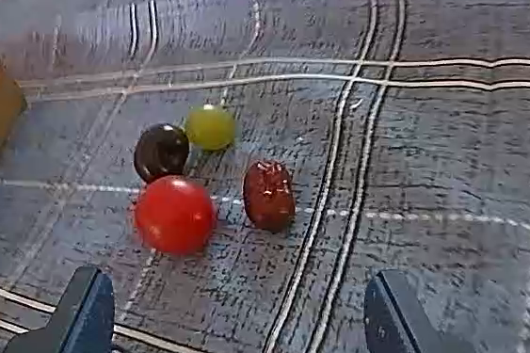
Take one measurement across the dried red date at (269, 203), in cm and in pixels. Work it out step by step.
Actual span ≈ 2.9 cm
Edges: (269, 160), (269, 230)
Span in pixels = 230 - 160 = 70 px
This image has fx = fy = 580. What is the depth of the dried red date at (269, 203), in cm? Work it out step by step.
Distance from the camera = focal length × actual span / span in pixels = 580 × 2.9 / 70 = 24.0 cm
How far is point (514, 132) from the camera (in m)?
0.218
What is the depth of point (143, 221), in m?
0.234
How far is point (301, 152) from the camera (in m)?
0.257
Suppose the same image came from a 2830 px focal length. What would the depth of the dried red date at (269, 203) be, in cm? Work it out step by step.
Distance from the camera = focal length × actual span / span in pixels = 2830 × 2.9 / 70 = 117.2 cm
